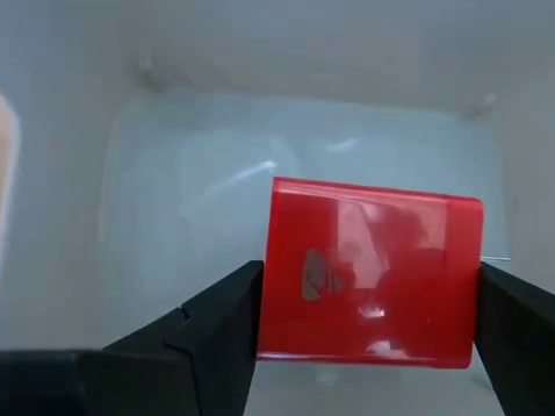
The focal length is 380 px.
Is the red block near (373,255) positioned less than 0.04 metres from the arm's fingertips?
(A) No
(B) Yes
(B) Yes
